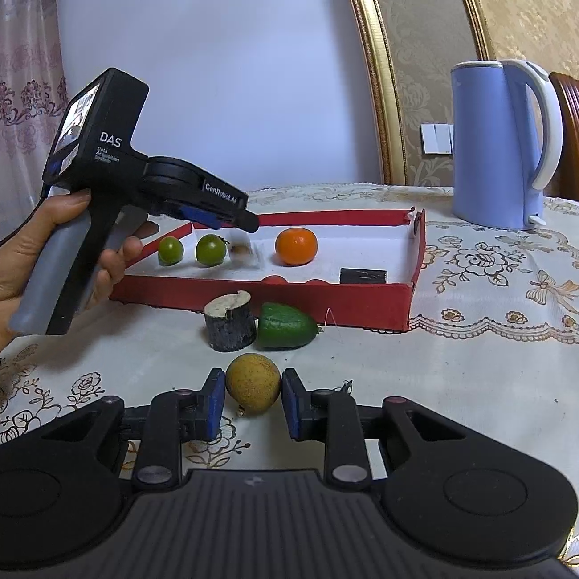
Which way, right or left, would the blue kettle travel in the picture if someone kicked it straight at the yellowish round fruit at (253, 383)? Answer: Left.
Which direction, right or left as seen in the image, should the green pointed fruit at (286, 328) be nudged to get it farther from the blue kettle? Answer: Left.
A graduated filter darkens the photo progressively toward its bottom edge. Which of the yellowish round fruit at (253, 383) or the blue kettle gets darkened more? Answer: The yellowish round fruit.
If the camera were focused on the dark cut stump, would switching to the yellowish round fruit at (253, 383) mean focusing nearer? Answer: Yes.
